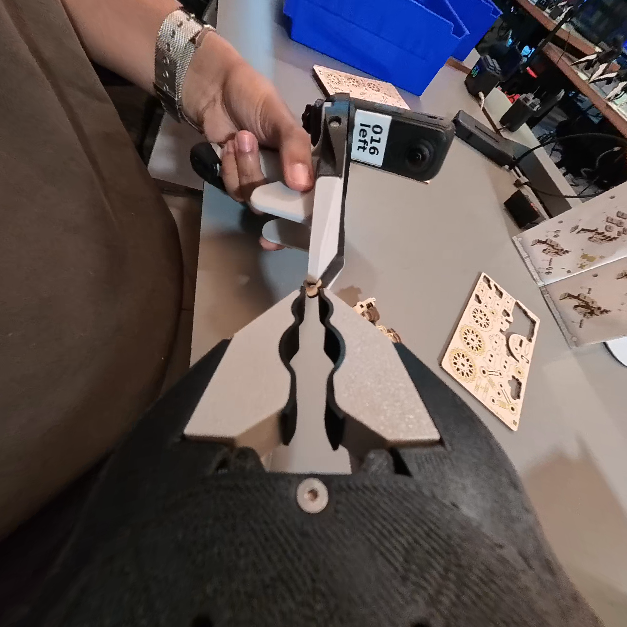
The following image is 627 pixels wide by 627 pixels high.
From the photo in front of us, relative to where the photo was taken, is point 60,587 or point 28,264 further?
point 28,264

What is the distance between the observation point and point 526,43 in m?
1.688

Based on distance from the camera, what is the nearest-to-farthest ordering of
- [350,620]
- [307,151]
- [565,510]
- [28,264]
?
1. [350,620]
2. [28,264]
3. [307,151]
4. [565,510]

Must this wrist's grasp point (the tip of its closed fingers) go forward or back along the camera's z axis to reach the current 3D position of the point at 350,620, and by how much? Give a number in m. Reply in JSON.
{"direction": "back", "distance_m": 0.116}

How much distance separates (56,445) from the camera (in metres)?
0.137

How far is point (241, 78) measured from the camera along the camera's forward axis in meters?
0.182

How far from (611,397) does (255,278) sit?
1.431 feet

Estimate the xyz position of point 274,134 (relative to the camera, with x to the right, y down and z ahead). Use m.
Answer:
(-0.027, -0.124, 0.182)

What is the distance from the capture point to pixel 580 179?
1534 millimetres

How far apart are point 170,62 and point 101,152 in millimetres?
81

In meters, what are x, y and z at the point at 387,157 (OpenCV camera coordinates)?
(0.064, -0.135, 0.228)

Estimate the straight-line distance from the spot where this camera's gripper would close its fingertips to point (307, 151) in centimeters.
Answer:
9.2

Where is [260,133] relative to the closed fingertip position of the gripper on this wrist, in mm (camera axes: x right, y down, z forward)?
(-38, -115, 36)

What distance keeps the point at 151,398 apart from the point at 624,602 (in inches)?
15.52

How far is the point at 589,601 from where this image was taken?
19.8 centimetres

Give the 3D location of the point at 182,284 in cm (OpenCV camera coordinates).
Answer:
(-10.8, -2.4, 21.6)

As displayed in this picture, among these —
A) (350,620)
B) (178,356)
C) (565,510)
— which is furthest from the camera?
(565,510)

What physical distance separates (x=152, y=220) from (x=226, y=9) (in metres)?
0.437

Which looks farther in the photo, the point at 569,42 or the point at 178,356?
the point at 569,42

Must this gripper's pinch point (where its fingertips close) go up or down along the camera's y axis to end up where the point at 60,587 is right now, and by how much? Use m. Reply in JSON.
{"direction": "down", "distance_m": 0.058}

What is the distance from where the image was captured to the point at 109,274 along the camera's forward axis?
0.167 m

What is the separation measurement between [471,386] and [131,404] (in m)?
0.277

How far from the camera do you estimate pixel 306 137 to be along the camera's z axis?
0.563 feet

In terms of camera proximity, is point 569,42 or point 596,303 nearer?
point 596,303

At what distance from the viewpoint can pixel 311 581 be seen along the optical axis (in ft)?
0.132

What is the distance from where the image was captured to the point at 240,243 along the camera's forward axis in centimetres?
23.1

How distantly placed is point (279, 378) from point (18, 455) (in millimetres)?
145
